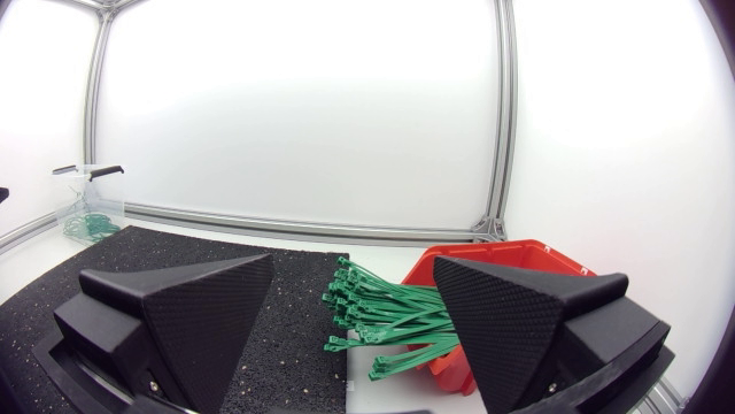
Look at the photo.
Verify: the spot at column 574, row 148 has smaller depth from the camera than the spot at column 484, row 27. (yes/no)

yes

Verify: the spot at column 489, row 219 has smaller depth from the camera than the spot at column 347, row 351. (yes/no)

no

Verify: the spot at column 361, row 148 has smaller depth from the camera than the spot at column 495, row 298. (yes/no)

no

